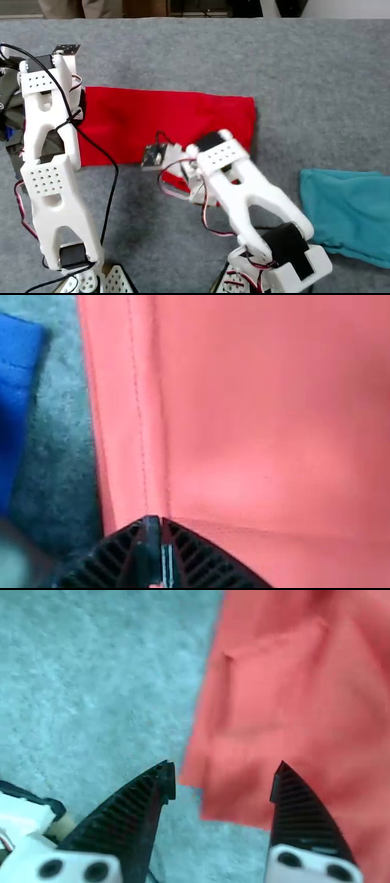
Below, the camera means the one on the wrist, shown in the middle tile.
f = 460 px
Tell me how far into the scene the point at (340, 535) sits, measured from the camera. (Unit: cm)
16.7

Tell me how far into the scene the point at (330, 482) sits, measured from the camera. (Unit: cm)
15.9

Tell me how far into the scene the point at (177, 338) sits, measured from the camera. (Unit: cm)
13.3

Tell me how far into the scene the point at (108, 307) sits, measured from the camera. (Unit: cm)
12.6

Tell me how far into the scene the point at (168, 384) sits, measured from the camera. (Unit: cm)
13.8

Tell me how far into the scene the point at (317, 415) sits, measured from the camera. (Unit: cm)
15.1

